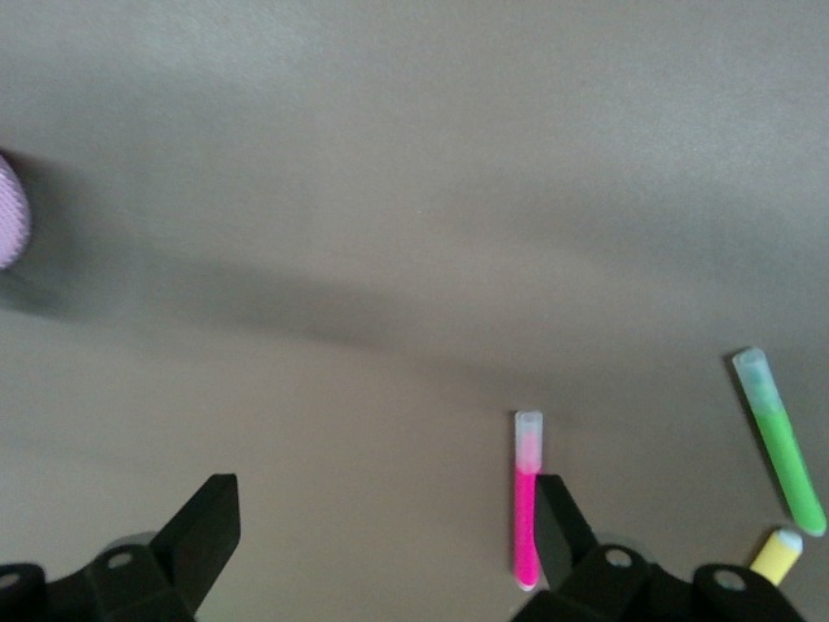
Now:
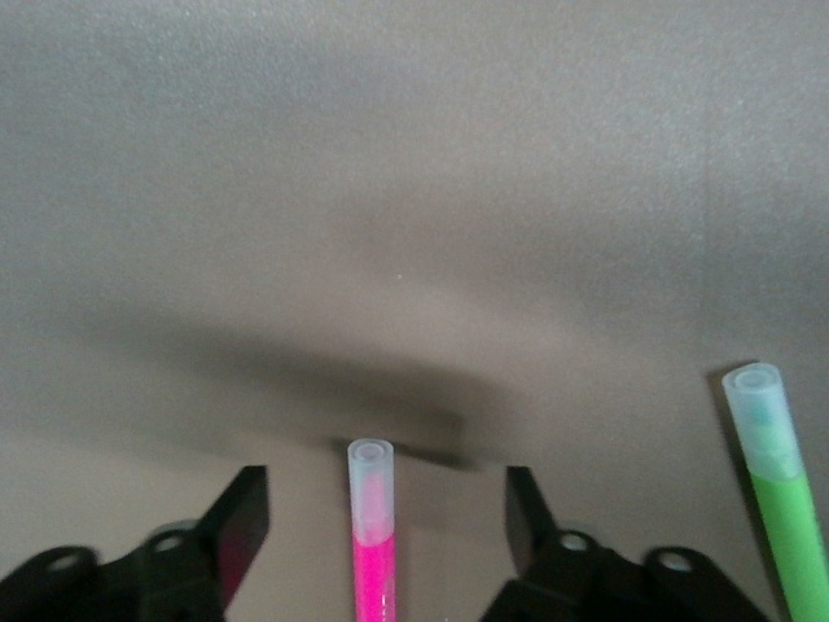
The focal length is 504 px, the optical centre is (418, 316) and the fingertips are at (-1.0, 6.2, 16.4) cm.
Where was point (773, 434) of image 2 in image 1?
[764, 388]
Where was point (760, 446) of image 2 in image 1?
[757, 394]
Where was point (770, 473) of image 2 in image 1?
[763, 410]
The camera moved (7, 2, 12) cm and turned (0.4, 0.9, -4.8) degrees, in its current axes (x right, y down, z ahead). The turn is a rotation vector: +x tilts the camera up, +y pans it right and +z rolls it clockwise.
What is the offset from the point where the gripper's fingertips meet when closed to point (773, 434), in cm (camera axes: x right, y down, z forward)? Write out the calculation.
Match in image 1: (764, 388)
Lens distortion: small
Without the rotation = (764, 388) rotated by (-0.4, -0.9, 4.8) degrees = (746, 419)
Disparity in x = 746 - 773 = -27 px
Pixels from centre = 746 - 418 = 328 px
Depth = (focal length × move right - pixels from centre × move ahead) / disparity = (504 × 7 - 328 × 12) / (-27) = (3528 - 3936) / (-27) = -408 / (-27) = 15.1 cm
Right of the camera ≈ 10.8 cm
Down from the camera ≈ 3.6 cm
From the fingertips = (right, down, depth) - fingertips = (10.8, 3.6, 15.1) - (-1.0, 6.2, 16.4) = (11.8, -2.6, -1.3) cm
Is that point where the fingertips would close? no
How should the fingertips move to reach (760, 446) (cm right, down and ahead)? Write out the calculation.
Match in image 1: (757, 394)
Lens distortion: small, but the parallax is too slight for a reliable depth
Depth by eye ≈ 15.7 cm
Right of the camera ≈ 10.8 cm
Down from the camera ≈ 4.1 cm
From the fingertips = (right, down, depth) - fingertips = (10.8, 4.1, 15.7) - (-1.0, 6.2, 16.4) = (11.8, -2.1, -0.7) cm
Is that point where the fingertips would close? no
